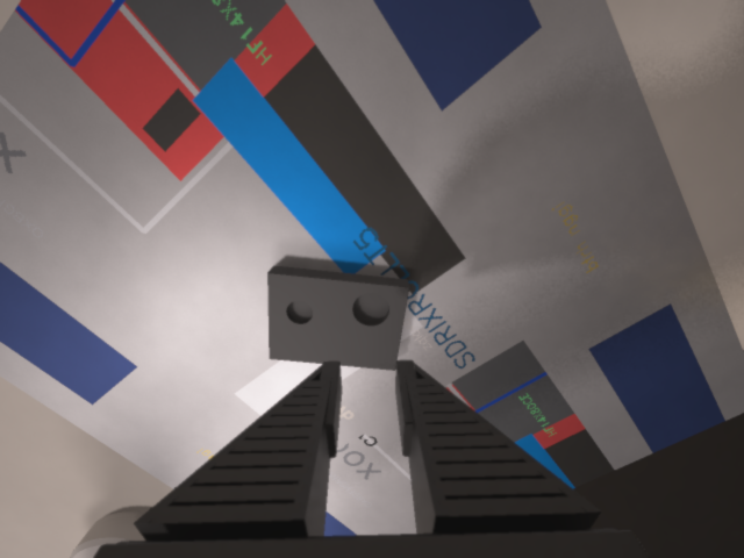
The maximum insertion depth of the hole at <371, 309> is 5 millimeters.
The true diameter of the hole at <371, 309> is 20 millimeters.
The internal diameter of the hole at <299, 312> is 14 millimeters.
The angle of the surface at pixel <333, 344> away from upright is 90 degrees.
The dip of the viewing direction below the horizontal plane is 69 degrees.
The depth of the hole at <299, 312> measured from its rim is 4 millimeters.
